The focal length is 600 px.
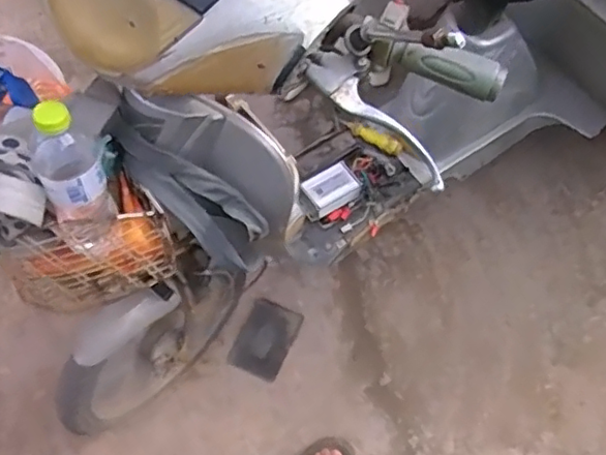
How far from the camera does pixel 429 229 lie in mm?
1500

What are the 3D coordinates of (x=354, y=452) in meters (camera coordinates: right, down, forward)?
(0.109, 0.478, 1.268)

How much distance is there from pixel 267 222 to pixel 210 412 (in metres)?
0.749

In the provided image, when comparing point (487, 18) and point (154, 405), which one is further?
point (154, 405)

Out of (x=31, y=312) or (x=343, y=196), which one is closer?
(x=343, y=196)

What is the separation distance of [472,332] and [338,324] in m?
0.310

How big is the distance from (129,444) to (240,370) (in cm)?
28.8

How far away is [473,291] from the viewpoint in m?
1.409

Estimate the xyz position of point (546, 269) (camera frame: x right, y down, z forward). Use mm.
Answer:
(582, 100, 1424)

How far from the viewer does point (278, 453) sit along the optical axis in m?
1.330

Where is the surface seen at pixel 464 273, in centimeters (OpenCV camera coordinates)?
(38.9, 11.1, 143.8)

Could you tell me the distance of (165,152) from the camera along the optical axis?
72.5 centimetres

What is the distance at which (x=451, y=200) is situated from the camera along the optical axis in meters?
1.523

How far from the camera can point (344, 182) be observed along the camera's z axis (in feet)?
3.826

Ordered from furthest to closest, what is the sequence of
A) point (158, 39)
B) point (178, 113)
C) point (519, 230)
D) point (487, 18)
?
point (519, 230) > point (487, 18) > point (178, 113) > point (158, 39)

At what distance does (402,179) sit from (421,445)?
0.602 m

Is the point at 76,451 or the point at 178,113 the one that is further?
the point at 76,451

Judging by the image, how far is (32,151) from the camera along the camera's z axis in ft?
2.014

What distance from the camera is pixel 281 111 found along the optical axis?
65.17 inches

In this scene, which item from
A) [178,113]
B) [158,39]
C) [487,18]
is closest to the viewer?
[158,39]

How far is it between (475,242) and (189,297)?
2.560 ft

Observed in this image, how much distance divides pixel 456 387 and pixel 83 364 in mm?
810

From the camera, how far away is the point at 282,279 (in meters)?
1.492
